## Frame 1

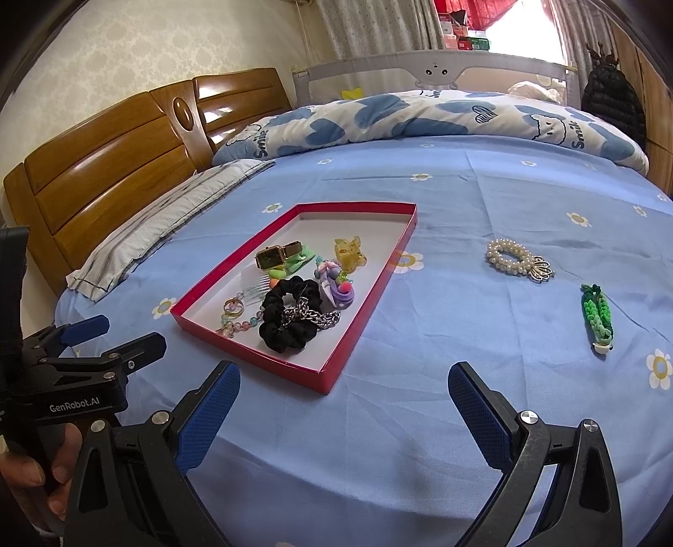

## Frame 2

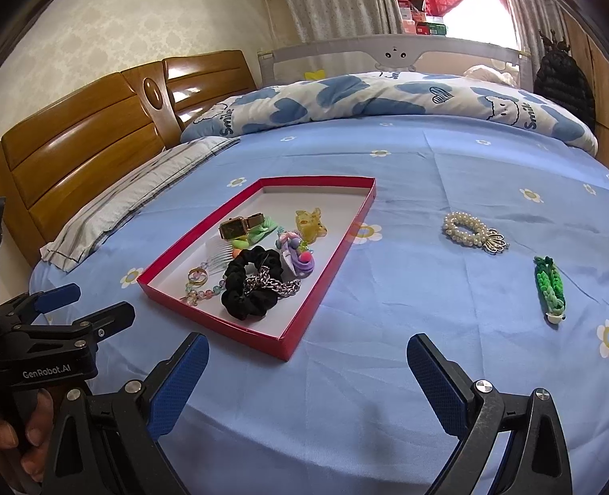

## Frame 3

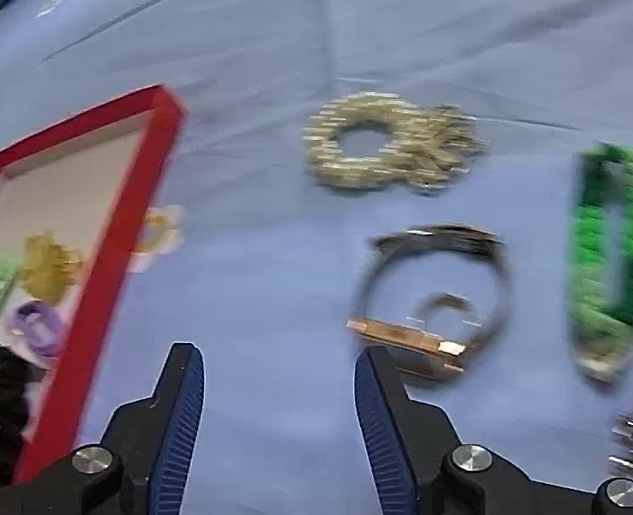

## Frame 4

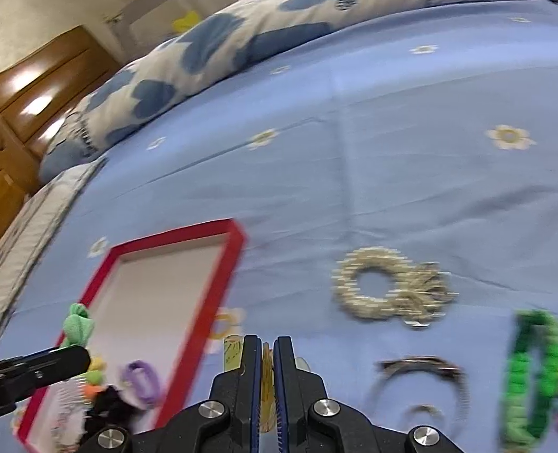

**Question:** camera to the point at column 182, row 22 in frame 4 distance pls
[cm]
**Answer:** The depth is 138.1 centimetres.

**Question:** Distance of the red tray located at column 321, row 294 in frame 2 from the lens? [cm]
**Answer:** About 20.4 centimetres.

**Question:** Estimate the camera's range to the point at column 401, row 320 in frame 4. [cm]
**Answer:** It's roughly 19.5 centimetres from the lens.

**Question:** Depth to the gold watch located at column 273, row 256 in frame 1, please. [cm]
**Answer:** Somewhere near 29.0 centimetres.

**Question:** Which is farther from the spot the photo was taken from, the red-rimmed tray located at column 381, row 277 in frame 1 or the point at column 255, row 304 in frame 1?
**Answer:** The point at column 255, row 304 in frame 1 is further.

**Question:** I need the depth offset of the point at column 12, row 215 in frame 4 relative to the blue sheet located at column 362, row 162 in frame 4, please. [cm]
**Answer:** Close to 53.6 centimetres.

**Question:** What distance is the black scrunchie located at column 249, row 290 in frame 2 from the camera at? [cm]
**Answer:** The depth is 21.5 centimetres.

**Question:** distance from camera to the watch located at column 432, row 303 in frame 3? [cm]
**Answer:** I'd estimate 19.7 centimetres.

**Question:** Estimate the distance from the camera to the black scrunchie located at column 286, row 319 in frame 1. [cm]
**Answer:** Depth: 22.3 centimetres.

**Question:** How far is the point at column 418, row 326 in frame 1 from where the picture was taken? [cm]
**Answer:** 21.1 centimetres, roughly.

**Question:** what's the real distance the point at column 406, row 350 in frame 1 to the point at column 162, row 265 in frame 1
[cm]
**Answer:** Looks like 48.2 centimetres.

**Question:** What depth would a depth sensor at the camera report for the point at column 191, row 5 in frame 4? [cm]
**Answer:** Looks like 131.0 centimetres.

